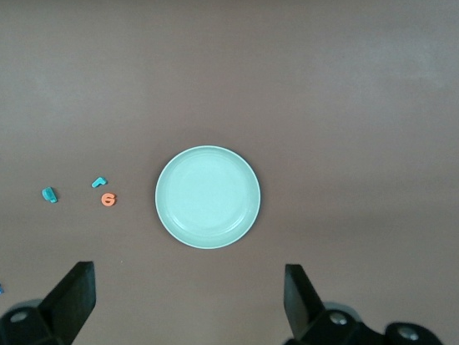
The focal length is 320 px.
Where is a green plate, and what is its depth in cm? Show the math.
Pixel: (207, 187)
Opposite edges: (155, 197), (259, 197)
Apparent span = 259 − 155 = 104 px
Physical span ≈ 19.8 cm
Distance from the camera = focal length × physical span / apparent span = 320 × 19.8 / 104 = 60.9 cm
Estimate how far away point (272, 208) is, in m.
0.636
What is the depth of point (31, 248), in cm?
64.4
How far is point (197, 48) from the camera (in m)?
0.606
